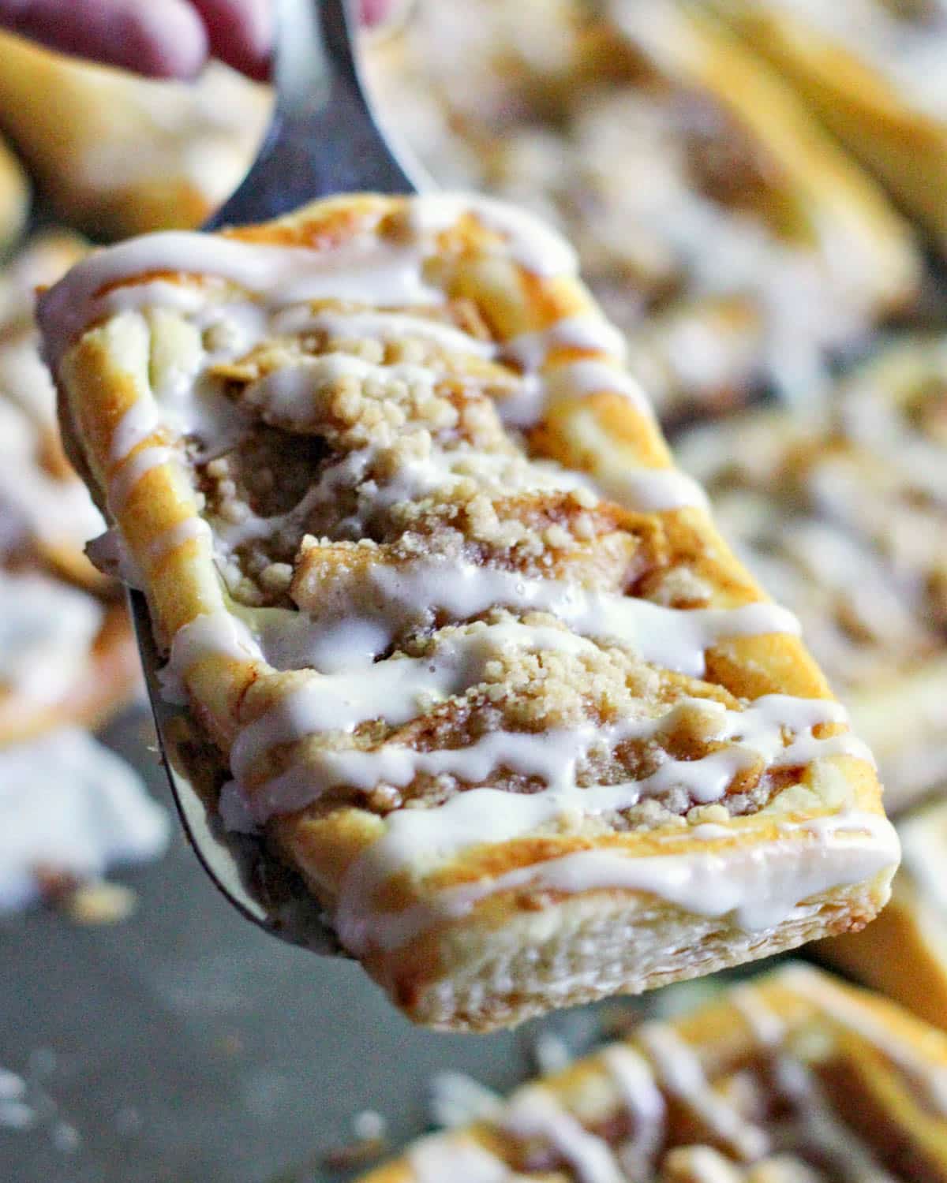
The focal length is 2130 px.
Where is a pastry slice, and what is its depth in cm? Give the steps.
Pixel: (461, 608)
Edges: (159, 236), (739, 957)
Apparent size = sqrt((739 - 159)^2 + (957 - 236)^2) = 925 px
True size ≈ 9.5 cm
Distance from the camera = focal length * true size / apparent size = 2130 * 9.5 / 925 = 21.9 cm
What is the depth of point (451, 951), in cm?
19.2
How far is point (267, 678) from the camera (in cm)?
20.7
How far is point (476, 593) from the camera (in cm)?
21.7
